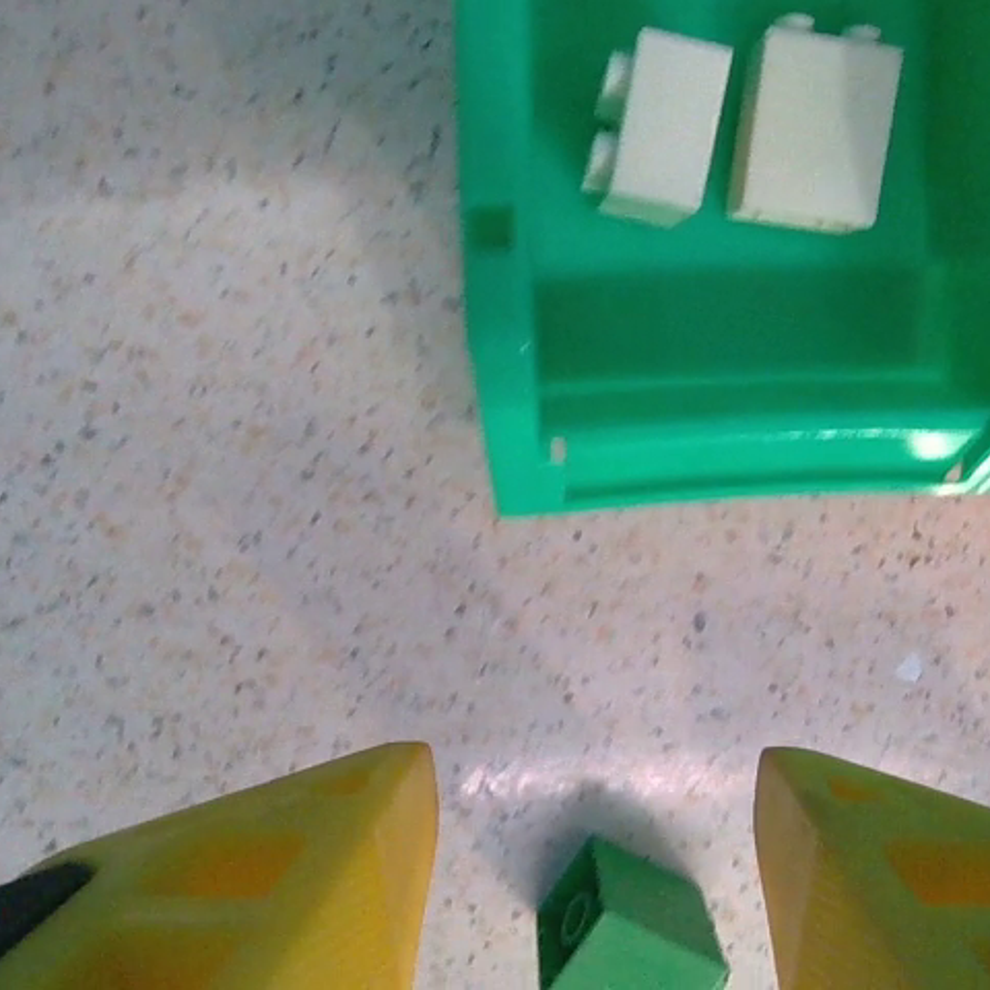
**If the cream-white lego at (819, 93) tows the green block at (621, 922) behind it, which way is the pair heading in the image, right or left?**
Right.

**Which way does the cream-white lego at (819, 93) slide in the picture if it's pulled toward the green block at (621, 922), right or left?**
Left.

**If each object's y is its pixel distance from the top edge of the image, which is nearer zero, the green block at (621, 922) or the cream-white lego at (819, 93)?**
The cream-white lego.

